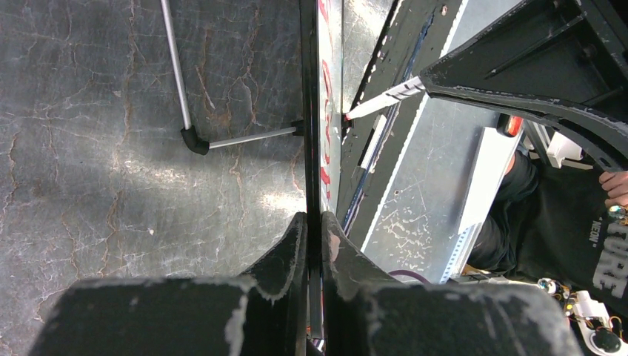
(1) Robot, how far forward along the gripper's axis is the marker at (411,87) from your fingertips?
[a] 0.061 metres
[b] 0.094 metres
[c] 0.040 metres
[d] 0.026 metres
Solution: [b] 0.094 metres
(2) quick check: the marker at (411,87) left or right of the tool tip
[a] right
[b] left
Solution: [a] right
